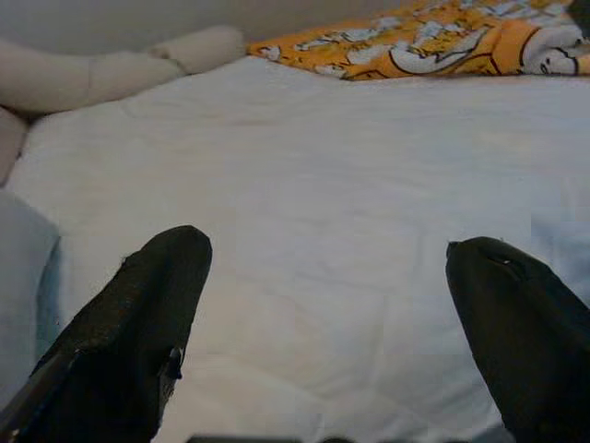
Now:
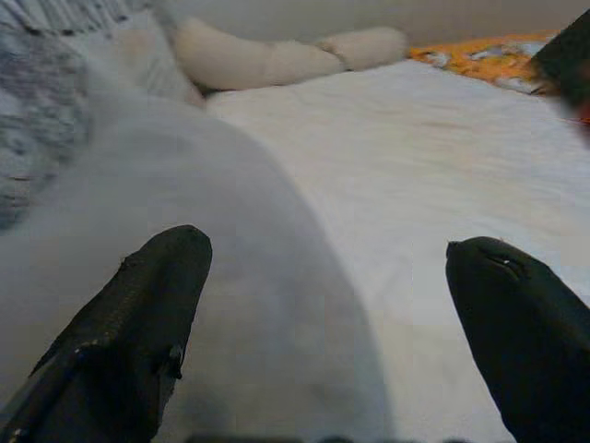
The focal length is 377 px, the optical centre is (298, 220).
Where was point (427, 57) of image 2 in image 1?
[263, 52]
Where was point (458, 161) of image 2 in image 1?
[254, 158]
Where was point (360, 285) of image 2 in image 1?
hidden
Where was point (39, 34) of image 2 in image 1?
out of view
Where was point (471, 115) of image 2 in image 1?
[285, 108]
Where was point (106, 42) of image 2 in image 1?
out of view
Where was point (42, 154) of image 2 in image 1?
out of view
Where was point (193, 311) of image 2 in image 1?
on the gripper
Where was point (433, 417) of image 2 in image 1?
out of view
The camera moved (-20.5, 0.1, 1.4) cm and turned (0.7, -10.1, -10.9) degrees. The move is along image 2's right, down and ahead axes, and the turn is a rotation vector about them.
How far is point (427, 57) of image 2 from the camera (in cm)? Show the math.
In image 1: (263, 52)
Lens distortion: small
Corrected for the turn = (263, 52) rotated by (-0.7, 10.1, 10.9) degrees = (361, 59)
Parallax in x = 361 - 427 = -66 px
Pixels from centre = 361 - 298 = 63 px
Depth = (focal length * move right - pixels from centre * move ahead) / parallax = (377 * (-20.5) - 63 * 1.4) / (-66) = (-7728.5 - 88.2) / (-66) = -7816.7 / (-66) = 118.4 cm
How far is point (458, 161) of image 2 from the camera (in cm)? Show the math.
In image 1: (254, 158)
Lens distortion: small
Corrected for the turn = (254, 158) rotated by (-0.7, 10.1, 10.9) degrees = (332, 162)
Parallax in x = 332 - 458 = -126 px
Pixels from centre = 332 - 298 = 34 px
Depth = (focal length * move right - pixels from centre * move ahead) / parallax = (377 * (-20.5) - 34 * 1.4) / (-126) = (-7728.5 - 47.6) / (-126) = -7776.1 / (-126) = 61.7 cm
